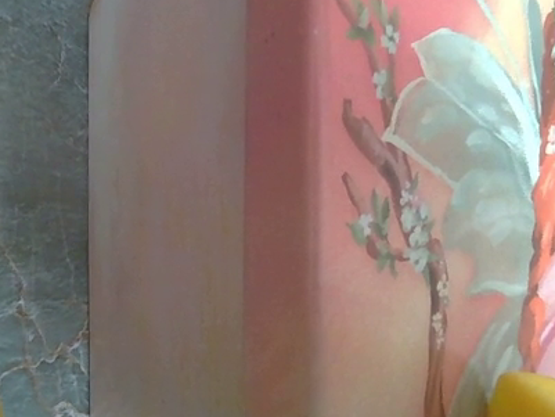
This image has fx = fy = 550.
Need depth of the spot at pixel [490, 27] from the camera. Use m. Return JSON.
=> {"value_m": 0.087}
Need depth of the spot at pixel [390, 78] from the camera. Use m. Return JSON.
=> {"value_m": 0.074}
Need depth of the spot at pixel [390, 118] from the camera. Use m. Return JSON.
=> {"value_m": 0.074}
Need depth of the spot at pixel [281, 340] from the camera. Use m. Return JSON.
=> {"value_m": 0.071}
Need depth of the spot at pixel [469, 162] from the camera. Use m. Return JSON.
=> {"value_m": 0.085}
